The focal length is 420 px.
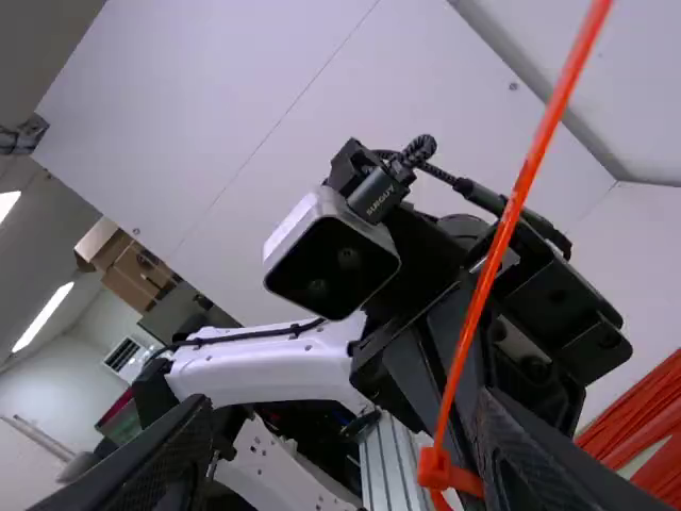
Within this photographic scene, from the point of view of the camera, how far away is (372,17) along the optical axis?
2.548 ft

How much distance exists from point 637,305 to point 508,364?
0.604m

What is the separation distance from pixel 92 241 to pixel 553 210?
2.732 m

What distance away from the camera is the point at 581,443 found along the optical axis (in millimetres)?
532

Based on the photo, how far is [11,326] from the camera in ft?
12.094

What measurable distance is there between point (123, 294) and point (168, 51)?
2.309 meters

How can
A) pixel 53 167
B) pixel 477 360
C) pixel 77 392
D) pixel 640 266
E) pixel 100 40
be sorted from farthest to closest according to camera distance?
pixel 77 392 → pixel 53 167 → pixel 100 40 → pixel 640 266 → pixel 477 360

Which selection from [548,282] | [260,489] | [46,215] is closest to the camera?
[548,282]

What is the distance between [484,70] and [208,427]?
2.891ft

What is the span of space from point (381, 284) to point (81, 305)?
525.7 cm

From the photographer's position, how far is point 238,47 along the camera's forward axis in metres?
0.782

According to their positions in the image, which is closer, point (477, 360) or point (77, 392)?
point (477, 360)

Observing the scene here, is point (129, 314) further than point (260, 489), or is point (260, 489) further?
point (129, 314)

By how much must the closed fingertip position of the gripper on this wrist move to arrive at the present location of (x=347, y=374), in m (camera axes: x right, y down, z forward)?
(0.003, 0.048, 0.210)

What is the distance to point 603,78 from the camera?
26.66 inches

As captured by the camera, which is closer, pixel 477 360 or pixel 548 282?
pixel 477 360

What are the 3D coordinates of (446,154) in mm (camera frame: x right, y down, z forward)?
(212, -214, 846)

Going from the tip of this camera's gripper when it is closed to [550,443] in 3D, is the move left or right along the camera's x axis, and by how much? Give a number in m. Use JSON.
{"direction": "right", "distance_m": 0.033}

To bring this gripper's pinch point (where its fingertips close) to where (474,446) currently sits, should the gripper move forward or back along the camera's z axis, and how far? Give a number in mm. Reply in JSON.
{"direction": "forward", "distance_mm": 26}

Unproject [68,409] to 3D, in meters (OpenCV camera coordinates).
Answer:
(-2.703, 1.472, 4.084)

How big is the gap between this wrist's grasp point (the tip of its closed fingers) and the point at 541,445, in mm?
43

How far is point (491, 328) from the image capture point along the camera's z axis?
14.3 cm

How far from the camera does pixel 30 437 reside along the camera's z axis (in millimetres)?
3717

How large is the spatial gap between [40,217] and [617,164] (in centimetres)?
333.3

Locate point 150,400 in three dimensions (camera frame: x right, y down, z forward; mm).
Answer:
(-165, 121, 358)

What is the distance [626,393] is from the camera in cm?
52.8

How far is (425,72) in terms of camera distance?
806 mm
